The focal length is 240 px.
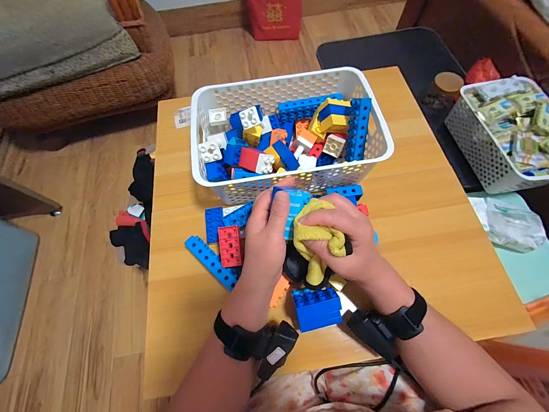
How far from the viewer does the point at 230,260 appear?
378 millimetres

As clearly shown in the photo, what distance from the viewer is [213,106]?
0.45 meters

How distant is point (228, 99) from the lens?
1.477ft

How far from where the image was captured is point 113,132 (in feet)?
3.96

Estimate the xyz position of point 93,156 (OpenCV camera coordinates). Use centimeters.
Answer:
(-89.3, -24.3, 116.0)

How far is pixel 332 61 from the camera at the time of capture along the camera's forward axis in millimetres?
956

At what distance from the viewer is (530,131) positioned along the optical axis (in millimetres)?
610

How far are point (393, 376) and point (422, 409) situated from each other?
0.164ft

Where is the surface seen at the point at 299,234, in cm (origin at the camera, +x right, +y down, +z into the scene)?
(2.9, 3.3, 27.4)

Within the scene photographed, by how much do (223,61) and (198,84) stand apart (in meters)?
0.23

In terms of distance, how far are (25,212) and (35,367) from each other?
1.861 feet

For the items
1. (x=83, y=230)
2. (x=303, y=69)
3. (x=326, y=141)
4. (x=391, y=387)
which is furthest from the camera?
(x=303, y=69)

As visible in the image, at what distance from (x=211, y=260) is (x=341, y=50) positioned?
3.147 feet

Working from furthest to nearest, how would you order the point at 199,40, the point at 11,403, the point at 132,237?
the point at 199,40
the point at 11,403
the point at 132,237

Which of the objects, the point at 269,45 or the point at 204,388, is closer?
the point at 204,388

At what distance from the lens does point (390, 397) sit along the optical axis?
0.34 m

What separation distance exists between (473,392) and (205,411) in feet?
1.08

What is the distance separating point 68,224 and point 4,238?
0.633 feet

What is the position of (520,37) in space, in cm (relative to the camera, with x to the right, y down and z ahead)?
(71.8, -49.1, 68.6)

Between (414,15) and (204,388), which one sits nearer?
(204,388)

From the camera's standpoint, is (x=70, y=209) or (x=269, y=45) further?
(x=269, y=45)

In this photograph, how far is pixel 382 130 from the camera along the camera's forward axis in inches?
14.62

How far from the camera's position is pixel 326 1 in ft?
5.13
